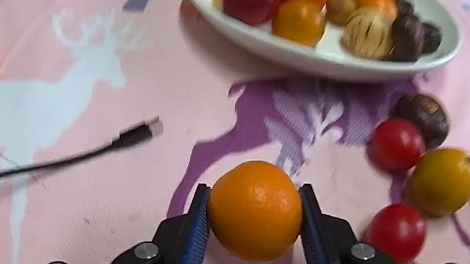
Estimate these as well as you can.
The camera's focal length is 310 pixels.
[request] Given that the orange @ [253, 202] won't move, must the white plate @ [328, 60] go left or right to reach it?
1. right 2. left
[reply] 2.
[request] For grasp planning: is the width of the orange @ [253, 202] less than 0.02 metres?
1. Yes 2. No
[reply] 2.
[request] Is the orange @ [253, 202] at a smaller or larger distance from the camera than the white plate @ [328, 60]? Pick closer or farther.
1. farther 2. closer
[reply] 2.
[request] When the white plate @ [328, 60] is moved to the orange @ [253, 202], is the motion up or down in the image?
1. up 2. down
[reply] 2.
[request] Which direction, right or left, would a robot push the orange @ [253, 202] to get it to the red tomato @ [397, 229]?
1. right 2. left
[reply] 1.
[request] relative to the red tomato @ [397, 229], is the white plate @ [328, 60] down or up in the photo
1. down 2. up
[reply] 2.
